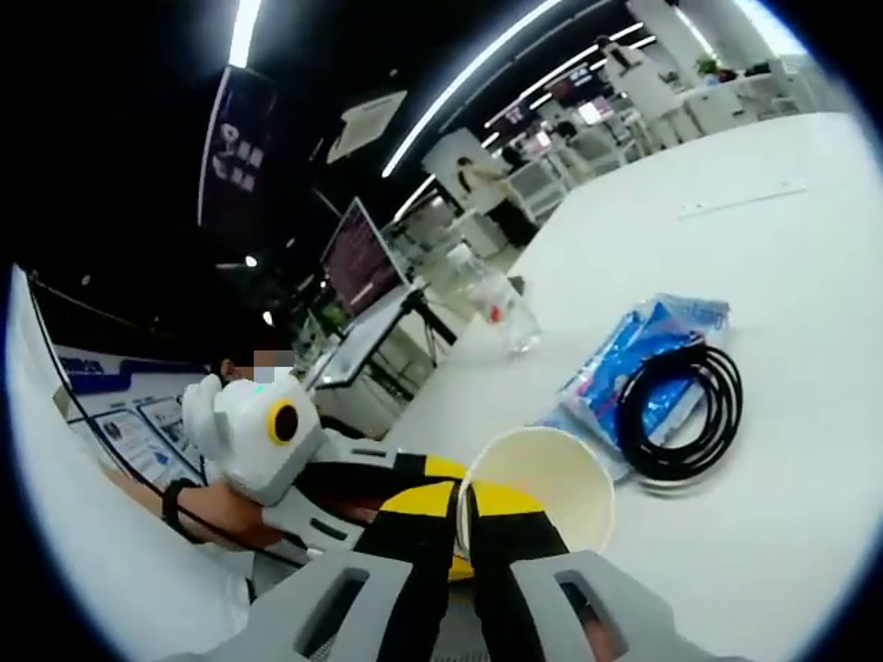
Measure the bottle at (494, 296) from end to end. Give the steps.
Actual span ≈ 18.3 cm
Endpoints: (453, 248), (535, 345)
Apparent span = √((535 − 453)² + (345 − 248)²) = 127 px
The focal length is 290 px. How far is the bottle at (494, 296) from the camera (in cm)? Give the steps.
Depth = focal length × actual span ÷ apparent span = 290 × 18.3 ÷ 127 = 41.8 cm
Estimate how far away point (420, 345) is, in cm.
211.1
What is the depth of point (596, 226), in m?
0.580
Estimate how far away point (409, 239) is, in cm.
492.5
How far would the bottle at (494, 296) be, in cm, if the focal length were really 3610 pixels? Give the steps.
Depth = focal length × actual span ÷ apparent span = 3610 × 18.3 ÷ 127 = 520.2 cm
